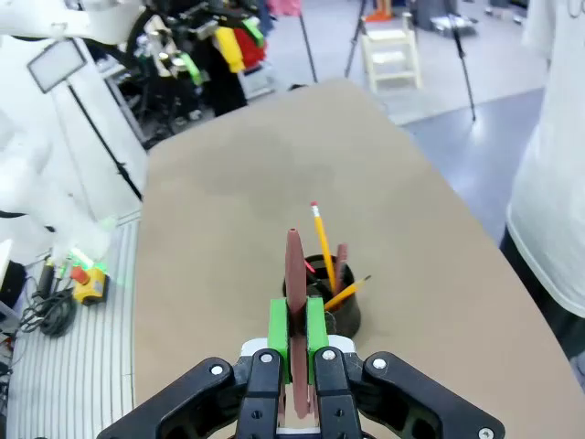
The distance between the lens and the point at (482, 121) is 2.064 metres.
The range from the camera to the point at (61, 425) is 0.532 metres.
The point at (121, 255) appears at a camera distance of 0.833 metres.
